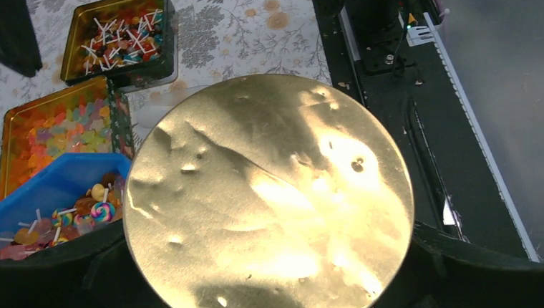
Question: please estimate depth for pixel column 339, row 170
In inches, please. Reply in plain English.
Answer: The camera is separated from pixel column 339, row 170 by 3.5 in.

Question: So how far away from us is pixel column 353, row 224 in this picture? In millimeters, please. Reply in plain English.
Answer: Pixel column 353, row 224 has a depth from the camera of 81 mm.

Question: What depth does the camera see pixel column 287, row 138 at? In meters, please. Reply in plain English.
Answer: The estimated depth of pixel column 287, row 138 from the camera is 0.094 m.

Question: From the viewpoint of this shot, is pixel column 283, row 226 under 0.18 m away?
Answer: Yes

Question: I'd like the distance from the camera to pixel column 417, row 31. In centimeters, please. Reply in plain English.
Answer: Relative to the camera, pixel column 417, row 31 sits at a depth of 46.5 cm.

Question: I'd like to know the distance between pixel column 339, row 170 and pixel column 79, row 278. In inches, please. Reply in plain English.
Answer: Pixel column 339, row 170 and pixel column 79, row 278 are 2.7 in apart.

